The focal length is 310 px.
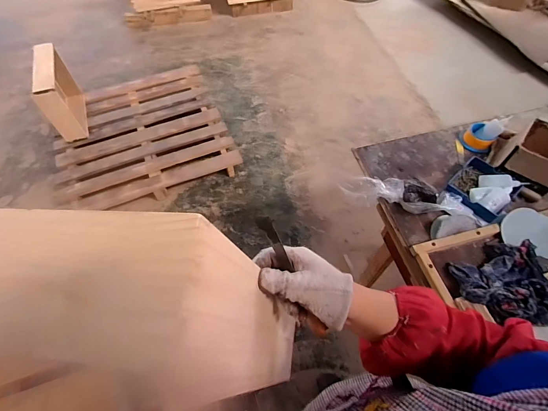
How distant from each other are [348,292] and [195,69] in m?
2.149

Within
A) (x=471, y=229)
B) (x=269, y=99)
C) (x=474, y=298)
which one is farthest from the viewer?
(x=269, y=99)

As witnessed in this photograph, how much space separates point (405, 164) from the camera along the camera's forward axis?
89.1cm

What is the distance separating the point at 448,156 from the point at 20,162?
229.1 centimetres

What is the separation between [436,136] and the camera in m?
0.955

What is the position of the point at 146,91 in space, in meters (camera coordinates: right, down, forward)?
(-0.822, -0.735, 2.004)

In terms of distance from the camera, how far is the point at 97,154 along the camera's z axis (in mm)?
1788

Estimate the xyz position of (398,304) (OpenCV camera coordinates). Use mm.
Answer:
(140, 112, 349)

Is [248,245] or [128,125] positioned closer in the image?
[248,245]

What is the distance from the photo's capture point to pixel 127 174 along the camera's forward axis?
1707mm

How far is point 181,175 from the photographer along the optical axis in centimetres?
175.7

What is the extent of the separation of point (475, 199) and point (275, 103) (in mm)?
1580

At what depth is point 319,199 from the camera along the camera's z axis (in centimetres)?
181.6

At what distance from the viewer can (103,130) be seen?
1.882m

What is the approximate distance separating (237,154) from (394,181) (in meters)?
1.161

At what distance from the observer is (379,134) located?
206.8 centimetres

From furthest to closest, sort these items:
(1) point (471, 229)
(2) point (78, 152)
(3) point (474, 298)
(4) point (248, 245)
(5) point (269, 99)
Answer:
1. (5) point (269, 99)
2. (2) point (78, 152)
3. (4) point (248, 245)
4. (1) point (471, 229)
5. (3) point (474, 298)

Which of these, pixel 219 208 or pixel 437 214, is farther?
pixel 219 208

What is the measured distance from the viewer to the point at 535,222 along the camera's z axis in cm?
74.1

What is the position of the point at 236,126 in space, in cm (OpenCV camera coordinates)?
(-24.1, -51.4, 201.6)

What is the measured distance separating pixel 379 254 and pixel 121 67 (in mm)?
2241

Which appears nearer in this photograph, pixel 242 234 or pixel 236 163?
pixel 242 234

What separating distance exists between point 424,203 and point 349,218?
960 mm
